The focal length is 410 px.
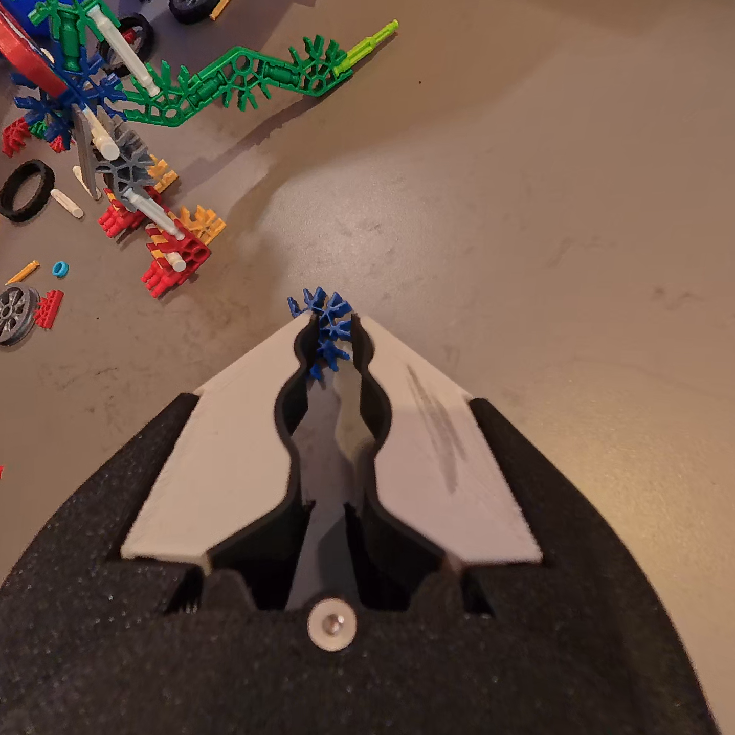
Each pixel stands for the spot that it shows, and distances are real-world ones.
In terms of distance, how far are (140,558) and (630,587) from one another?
2.86 inches

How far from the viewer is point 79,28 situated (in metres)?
0.133

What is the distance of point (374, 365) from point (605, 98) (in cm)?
14.2

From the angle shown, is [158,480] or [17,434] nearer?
[158,480]

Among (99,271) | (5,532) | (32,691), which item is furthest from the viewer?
(99,271)

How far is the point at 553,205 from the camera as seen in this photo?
0.510ft

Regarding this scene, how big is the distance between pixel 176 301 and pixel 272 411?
137 mm

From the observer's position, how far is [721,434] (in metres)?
0.124

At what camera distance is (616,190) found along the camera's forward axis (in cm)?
15.0

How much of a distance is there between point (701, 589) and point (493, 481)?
83 mm

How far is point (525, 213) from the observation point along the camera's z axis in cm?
15.8

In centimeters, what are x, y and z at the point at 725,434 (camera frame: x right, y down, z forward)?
(9.8, 1.8, 12.4)

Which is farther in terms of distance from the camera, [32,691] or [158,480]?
[158,480]

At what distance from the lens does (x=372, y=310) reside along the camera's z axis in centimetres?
16.5

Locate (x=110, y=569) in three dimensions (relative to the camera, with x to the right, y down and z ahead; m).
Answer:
(-0.039, 0.030, 0.058)

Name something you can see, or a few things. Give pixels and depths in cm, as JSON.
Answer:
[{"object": "built model", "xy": [243, 78], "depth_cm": 17.8}, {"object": "grey wheel", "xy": [8, 314], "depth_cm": 22.4}, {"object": "tyre", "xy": [25, 190], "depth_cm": 26.2}, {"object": "blue snowflake connector", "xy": [329, 331], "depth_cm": 16.3}]

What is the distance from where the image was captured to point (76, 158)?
0.830ft

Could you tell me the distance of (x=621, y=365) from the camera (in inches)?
5.34
